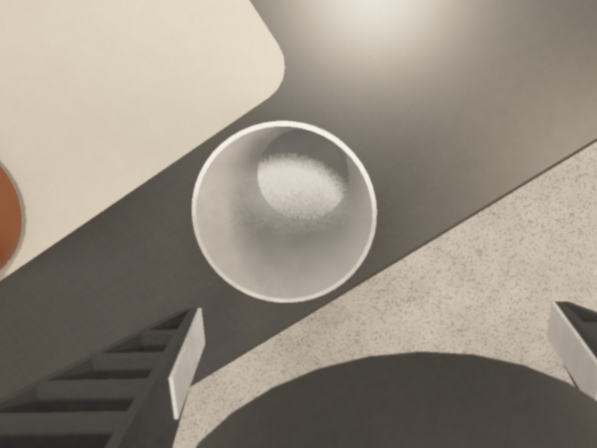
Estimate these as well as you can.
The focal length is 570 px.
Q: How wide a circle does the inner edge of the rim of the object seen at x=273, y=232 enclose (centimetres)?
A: 5.0 cm
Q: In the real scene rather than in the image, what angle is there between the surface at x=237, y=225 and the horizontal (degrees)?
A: 85°
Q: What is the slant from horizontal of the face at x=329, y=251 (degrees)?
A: 86°
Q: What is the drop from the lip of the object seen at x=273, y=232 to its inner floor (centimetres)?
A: 7.7 cm
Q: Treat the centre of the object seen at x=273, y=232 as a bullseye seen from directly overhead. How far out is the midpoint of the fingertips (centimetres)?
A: 3.2 cm
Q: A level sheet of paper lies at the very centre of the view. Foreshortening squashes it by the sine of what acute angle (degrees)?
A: 76°
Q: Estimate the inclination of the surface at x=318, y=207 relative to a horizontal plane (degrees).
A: 0°
